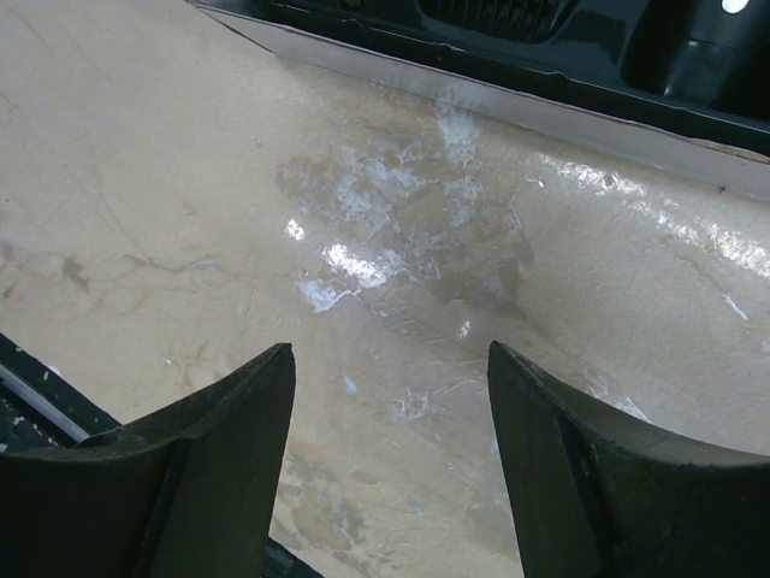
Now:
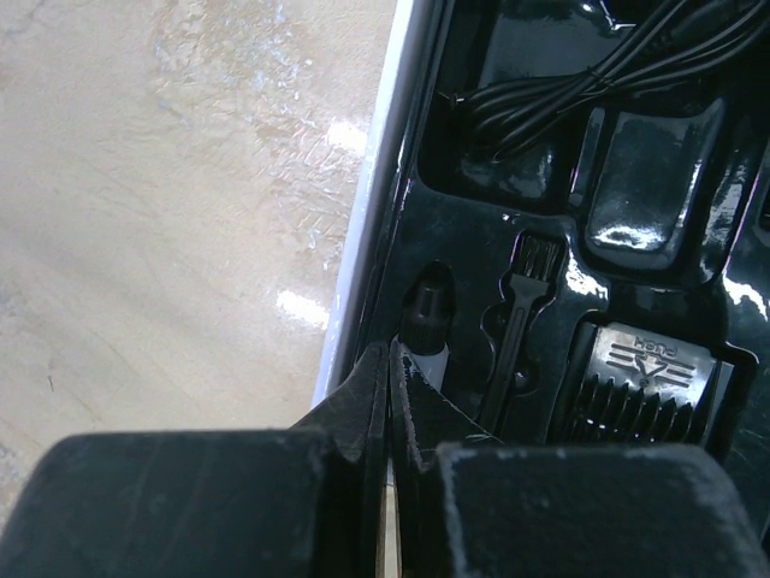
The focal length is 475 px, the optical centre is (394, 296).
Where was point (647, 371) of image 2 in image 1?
out of view
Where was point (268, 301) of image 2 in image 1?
out of view
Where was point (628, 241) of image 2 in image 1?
out of view
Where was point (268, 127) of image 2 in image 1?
out of view
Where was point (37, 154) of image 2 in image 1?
out of view
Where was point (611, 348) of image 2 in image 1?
out of view
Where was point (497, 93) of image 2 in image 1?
out of view
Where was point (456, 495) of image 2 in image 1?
on the gripper
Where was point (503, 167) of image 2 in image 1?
out of view
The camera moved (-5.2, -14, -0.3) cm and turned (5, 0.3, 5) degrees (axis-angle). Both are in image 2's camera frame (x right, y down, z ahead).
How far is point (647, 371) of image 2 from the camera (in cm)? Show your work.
Match in image 1: out of view, so can't triangulate
Depth ≈ 15.4 cm
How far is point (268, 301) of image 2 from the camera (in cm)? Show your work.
Match in image 1: out of view, so can't triangulate
Depth ≈ 24.3 cm
